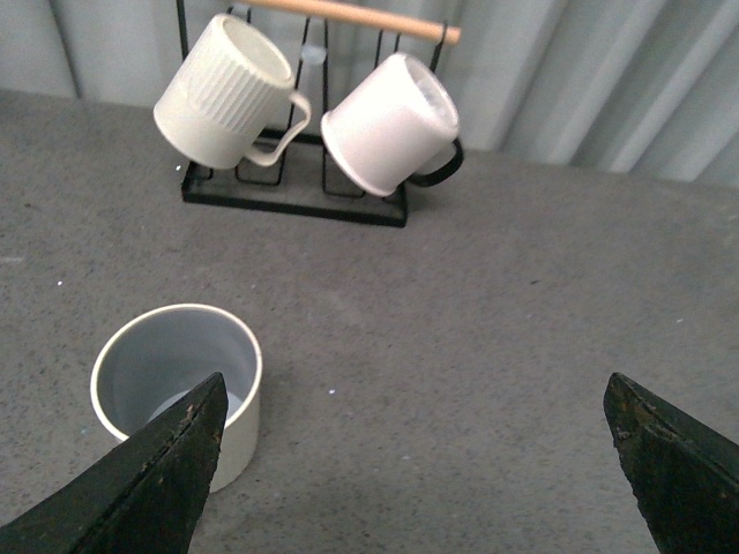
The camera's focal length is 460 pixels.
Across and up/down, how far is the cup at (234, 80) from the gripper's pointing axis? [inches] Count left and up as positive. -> 4.3, 1.2
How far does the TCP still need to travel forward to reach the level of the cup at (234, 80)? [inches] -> 11.6
